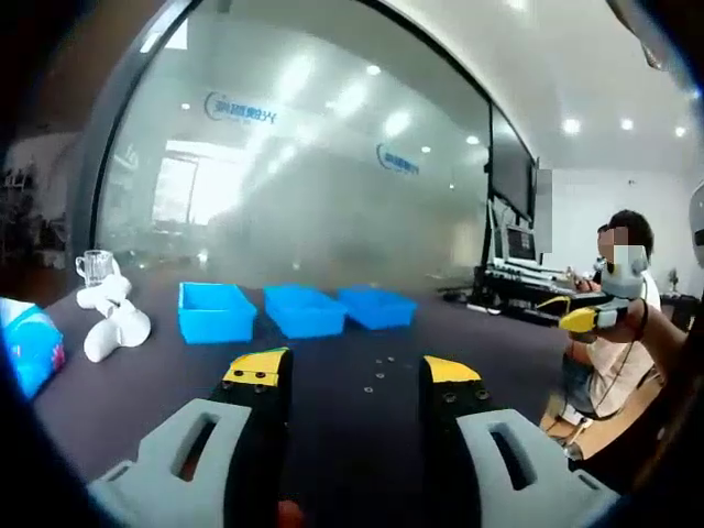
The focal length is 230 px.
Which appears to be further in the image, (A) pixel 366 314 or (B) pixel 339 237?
(B) pixel 339 237

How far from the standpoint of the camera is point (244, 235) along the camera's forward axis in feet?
2.023

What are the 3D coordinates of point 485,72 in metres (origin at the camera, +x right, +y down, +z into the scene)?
(1.008, -1.438, 1.225)

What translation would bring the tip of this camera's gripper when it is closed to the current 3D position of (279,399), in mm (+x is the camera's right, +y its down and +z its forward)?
(-26, 2, -57)

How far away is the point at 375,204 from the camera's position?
2.864 ft

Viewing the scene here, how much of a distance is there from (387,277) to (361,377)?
2.317 ft

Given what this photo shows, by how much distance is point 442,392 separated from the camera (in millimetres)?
70

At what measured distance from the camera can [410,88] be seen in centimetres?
91.5

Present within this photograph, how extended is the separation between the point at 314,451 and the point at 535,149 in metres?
3.342

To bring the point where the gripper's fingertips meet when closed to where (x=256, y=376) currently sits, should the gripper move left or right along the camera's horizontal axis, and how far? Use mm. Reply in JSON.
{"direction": "left", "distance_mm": 38}

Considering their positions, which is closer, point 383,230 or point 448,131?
point 383,230

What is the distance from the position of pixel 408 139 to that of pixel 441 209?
1.283 feet

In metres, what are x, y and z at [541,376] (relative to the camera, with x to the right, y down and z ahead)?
(0.288, 0.195, 0.243)

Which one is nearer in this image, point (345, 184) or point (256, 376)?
point (256, 376)

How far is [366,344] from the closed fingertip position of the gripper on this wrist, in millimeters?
265

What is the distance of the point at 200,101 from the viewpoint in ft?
1.505

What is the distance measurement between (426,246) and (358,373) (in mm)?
884

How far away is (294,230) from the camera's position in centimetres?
70.4

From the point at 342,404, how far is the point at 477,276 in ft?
2.530

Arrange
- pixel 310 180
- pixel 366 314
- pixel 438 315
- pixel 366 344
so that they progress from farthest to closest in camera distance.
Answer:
pixel 310 180 → pixel 438 315 → pixel 366 314 → pixel 366 344

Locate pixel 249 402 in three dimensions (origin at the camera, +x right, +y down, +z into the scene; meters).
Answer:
(-0.037, 0.051, 0.061)

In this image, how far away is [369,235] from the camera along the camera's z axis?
0.874 meters

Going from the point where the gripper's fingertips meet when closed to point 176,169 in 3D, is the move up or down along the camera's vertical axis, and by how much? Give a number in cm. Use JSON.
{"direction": "up", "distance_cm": 27.9}

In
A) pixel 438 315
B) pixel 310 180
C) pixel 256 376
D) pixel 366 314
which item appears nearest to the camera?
pixel 256 376

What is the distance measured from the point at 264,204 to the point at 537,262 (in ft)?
5.487

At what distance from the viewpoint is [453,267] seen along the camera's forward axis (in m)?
1.250

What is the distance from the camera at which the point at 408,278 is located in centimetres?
103.2
